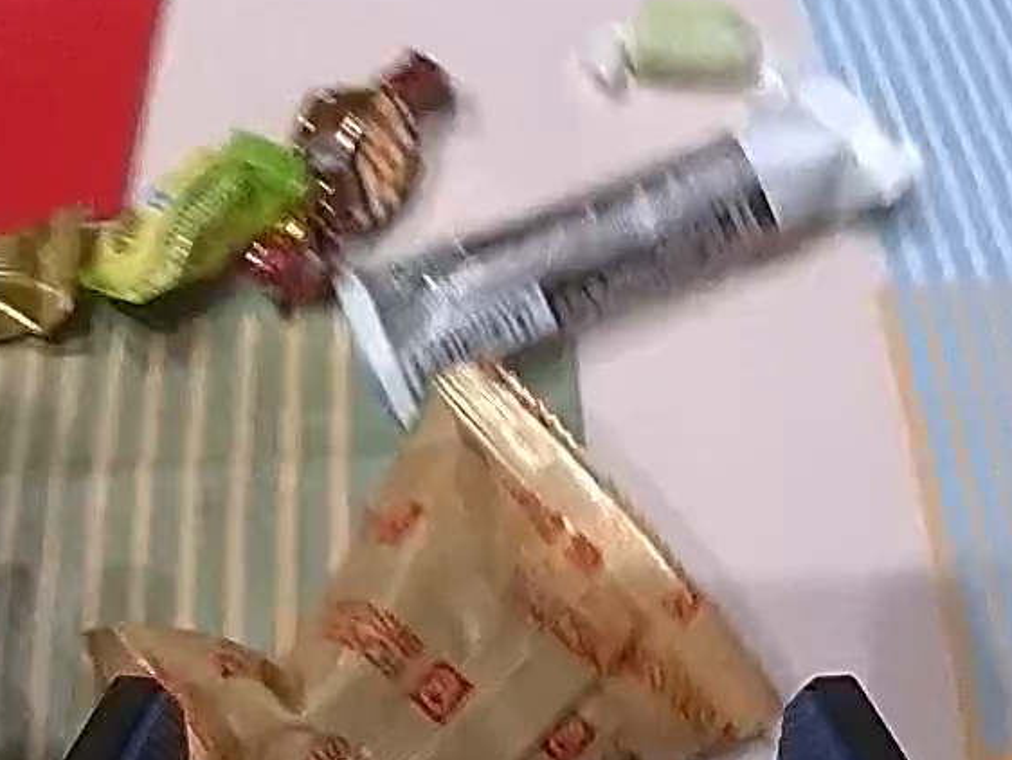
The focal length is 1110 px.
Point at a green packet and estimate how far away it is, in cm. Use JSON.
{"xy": [207, 217], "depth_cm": 18.7}
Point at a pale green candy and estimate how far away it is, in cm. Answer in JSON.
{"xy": [679, 45], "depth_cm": 21.1}
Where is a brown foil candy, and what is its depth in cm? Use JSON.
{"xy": [370, 144], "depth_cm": 19.6}
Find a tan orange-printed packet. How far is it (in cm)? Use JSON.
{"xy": [469, 703], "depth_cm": 12.8}
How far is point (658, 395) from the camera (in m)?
0.184
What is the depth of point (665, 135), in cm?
21.0
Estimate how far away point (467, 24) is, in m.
0.228
